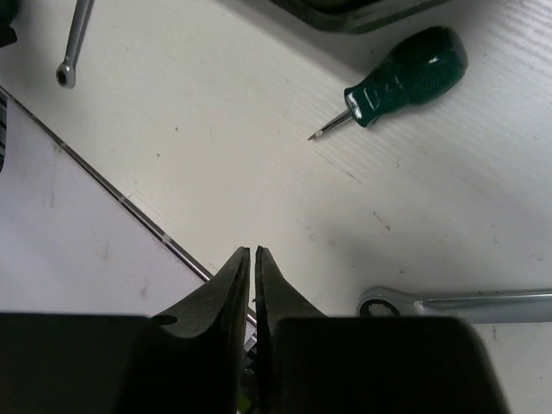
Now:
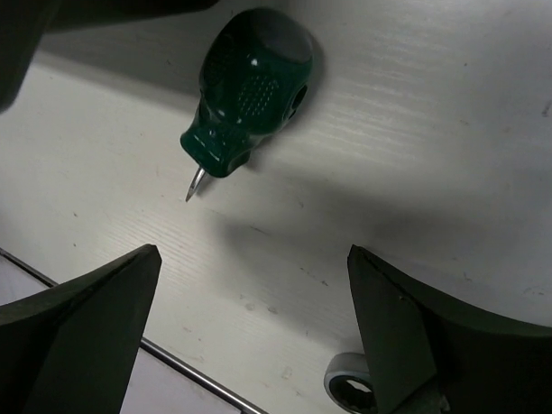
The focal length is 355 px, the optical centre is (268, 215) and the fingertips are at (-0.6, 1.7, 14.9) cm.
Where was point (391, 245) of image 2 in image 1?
[447, 208]
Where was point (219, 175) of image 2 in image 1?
[362, 123]
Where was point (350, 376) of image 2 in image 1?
[383, 301]
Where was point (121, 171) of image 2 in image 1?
[249, 104]
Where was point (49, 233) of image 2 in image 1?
[134, 138]
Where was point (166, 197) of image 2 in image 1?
[282, 134]
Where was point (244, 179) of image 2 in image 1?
[361, 135]
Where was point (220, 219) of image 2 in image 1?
[322, 161]
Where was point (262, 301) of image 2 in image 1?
[325, 234]
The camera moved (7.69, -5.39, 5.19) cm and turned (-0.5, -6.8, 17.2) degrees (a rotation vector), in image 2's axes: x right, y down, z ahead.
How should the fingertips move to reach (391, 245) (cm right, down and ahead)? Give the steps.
Same point in image 1: (447, 208)
Lens distortion: small
With the camera's turn undone = (447, 208) rotated by (0.5, 6.8, -17.2) degrees = (491, 141)
Shift in y = 141 − 245 = -104 px
Pixels from centre = 141 − 215 = -74 px
Depth = (focal length × move down − pixels from centre × move ahead) ÷ shift = (355 × (-5.39) − (-74) × 5.19) ÷ (-104) = (-1913.45 − (-384.06)) ÷ (-104) = -1529.39 ÷ (-104) = 14.7 cm
Right of the camera = (x − centre x) × depth ÷ focal length = (391 − 268) × 14.7 ÷ 355 = 5.1 cm
Down from the camera = (y − centre y) × depth ÷ focal length = (245 − 215) × 14.7 ÷ 355 = 1.2 cm
From the fingertips = (right, down, depth) − fingertips = (5.1, 1.2, 14.7) − (-0.6, 1.7, 14.9) = (5.7, -0.5, -0.2) cm
Between the fingers? no
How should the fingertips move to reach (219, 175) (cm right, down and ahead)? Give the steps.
Same point in image 1: (362, 123)
Lens distortion: small
With the camera's turn undone = (362, 123) rotated by (0.5, 6.8, -17.2) degrees = (375, 85)
Shift in x = 375 − 219 = 156 px
Pixels from centre = 375 − 268 = 107 px
Depth = (focal length × move right − pixels from centre × move ahead) ÷ shift = (355 × 7.69 − 107 × 5.19) ÷ 156 = (2729.95 − 555.33) ÷ 156 = 2174.62 ÷ 156 = 13.9 cm
Right of the camera = (x − centre x) × depth ÷ focal length = (219 − 268) × 13.9 ÷ 355 = -1.9 cm
Down from the camera = (y − centre y) × depth ÷ focal length = (175 − 215) × 13.9 ÷ 355 = -1.6 cm
From the fingertips = (right, down, depth) − fingertips = (-1.9, -1.6, 13.9) − (-0.6, 1.7, 14.9) = (-1.3, -3.3, -1.0) cm
Between the fingers? no
